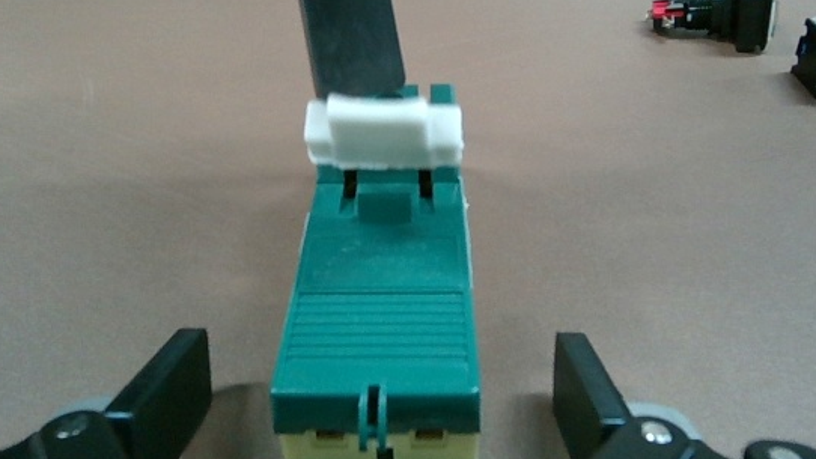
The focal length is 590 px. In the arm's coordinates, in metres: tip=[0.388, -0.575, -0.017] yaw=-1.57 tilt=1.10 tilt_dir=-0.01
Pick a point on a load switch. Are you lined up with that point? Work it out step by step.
Load switch: pixel (375, 334)
Spot straight below the gripper: (380, 366)
Offset right in the picture ~ 0.002 m
Offset up in the picture ~ -0.019 m (measured in the arm's xy plane; from this camera angle, the point appears above the landing spot)
Picture right, in the arm's axes = (cos(yaw), sin(yaw)) = (cos(-1.57), sin(-1.57)) = (0.001, -1.000)
Picture up, in the arm's axes = (-sin(yaw), cos(yaw)) = (1.000, 0.001)
Move = offset right * picture right + offset up * picture up = 0.002 * (0.001, -1.000) + (-0.019) * (1.000, 0.001) = (-0.019, -0.002) m
Target = tip + move = (0.388, -0.575) + (-0.019, -0.002) = (0.369, -0.577) m
Distance to move = sqrt((-0.019)**2 + (-0.002)**2) = 0.019 m
Lined up (within 0.02 m)? 0.019 < 0.02, so yes
